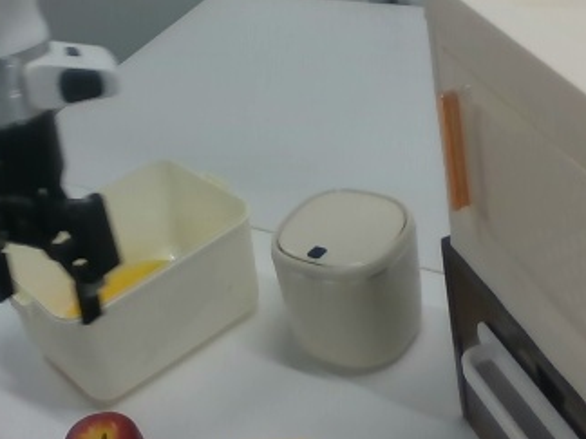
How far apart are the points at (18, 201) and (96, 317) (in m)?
0.105
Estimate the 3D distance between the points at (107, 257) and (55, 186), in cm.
6.4
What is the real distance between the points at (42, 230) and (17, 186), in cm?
4.3
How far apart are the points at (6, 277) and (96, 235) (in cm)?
12.9
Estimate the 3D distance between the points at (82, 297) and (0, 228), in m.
0.082
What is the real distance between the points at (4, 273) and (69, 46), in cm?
20.3
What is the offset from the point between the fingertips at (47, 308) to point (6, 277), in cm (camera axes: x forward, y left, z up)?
2.1, 3.6, 2.3
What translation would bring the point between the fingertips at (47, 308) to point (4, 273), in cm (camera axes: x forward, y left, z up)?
1.8, 3.7, 2.6
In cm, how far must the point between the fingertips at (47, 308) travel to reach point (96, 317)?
5.5
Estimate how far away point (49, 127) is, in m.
0.787
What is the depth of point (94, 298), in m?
0.821
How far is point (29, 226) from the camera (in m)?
0.803
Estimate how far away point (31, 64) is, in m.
0.749
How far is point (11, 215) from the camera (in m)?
0.823
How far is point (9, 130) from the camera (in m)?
0.786
